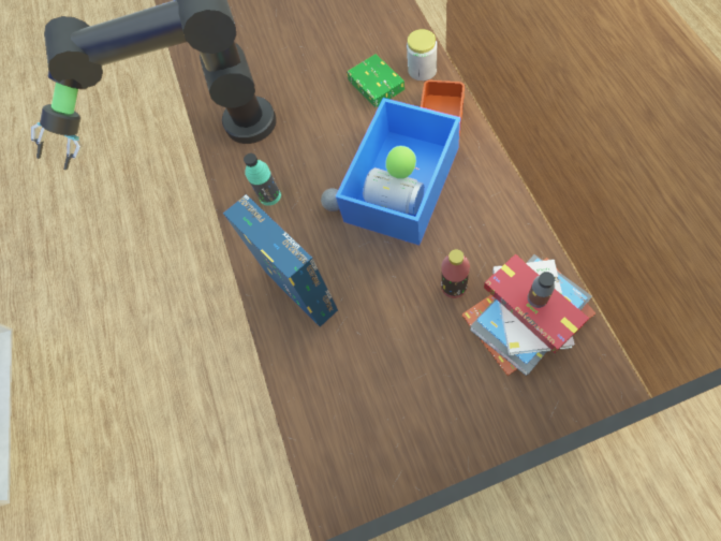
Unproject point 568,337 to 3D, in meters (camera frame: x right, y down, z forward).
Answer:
(0.417, 0.135, 1.052)

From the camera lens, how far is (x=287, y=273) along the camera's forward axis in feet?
3.236

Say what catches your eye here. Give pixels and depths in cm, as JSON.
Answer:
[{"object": "bottle", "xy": [455, 274], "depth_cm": 111.5}, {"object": "box", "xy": [282, 259], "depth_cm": 99.9}, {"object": "jar", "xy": [422, 55], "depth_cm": 141.0}, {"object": "ball", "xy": [329, 200], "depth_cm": 131.4}]

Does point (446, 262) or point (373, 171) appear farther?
point (373, 171)

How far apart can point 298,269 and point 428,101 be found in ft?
2.381

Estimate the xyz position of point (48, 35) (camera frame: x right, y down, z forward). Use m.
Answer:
(-0.702, -0.531, 1.278)

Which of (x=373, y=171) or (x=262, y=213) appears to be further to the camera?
(x=373, y=171)

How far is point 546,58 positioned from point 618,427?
4.156 feet

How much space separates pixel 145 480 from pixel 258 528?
1.388 feet

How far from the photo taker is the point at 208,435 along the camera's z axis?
6.194 feet

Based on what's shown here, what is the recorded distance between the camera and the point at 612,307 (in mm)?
1783

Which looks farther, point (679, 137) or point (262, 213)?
point (679, 137)

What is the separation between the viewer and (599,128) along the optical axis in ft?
4.789

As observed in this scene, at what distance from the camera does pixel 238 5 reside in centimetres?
170.8

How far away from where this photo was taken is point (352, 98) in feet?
4.932

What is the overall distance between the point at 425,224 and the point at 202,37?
63.2 cm

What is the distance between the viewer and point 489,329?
113.7 cm

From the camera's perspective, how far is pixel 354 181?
1303 mm
